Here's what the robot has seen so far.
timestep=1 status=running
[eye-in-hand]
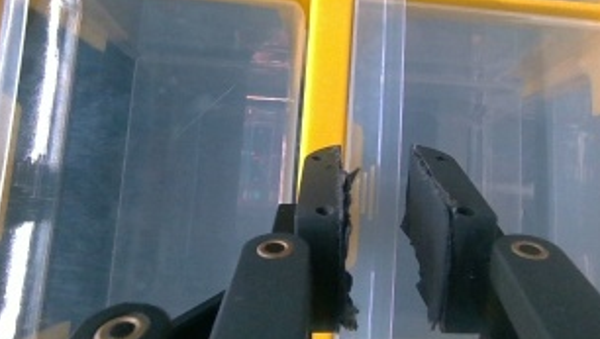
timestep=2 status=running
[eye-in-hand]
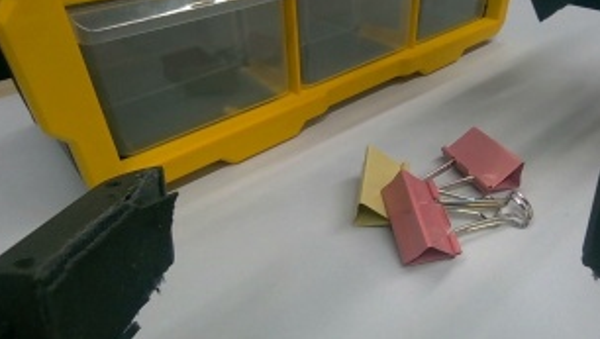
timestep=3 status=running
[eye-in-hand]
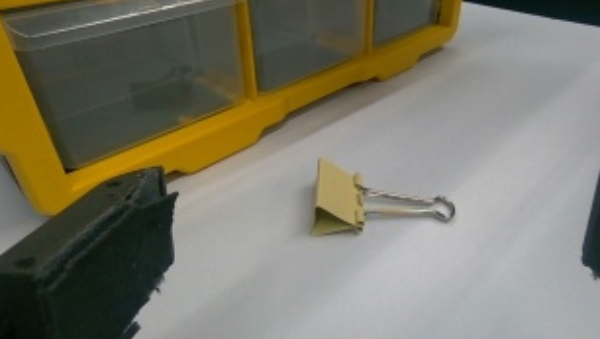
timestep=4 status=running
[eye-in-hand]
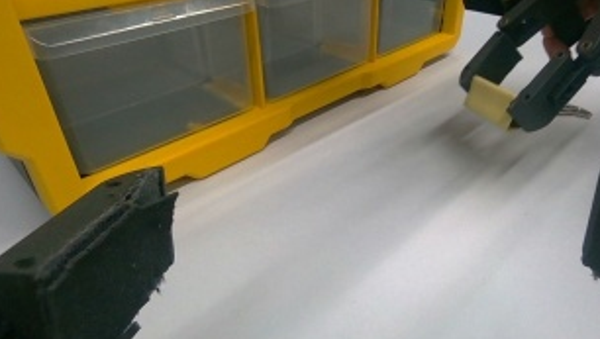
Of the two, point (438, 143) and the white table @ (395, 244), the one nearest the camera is the white table @ (395, 244).
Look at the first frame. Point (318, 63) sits 4.7 inches from the camera.
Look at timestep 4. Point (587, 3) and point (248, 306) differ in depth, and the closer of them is point (248, 306).
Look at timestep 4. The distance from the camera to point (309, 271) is 8.3 inches.
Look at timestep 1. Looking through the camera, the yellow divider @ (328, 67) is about 4.6 inches away.
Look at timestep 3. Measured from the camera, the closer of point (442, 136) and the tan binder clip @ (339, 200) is the tan binder clip @ (339, 200).
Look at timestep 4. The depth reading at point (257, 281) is 8.1 inches.
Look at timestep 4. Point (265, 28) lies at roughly 10.7 inches from the camera.
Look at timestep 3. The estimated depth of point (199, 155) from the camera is 10.5 inches.
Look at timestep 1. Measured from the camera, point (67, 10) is 4.9 inches away.
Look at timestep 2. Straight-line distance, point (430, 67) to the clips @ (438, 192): 6.7 inches.
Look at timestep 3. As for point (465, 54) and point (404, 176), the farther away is point (465, 54).
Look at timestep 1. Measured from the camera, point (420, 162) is 3.8 inches away.
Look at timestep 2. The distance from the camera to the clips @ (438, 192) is 9.0 inches.
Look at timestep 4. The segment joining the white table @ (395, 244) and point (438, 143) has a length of 4.2 inches.
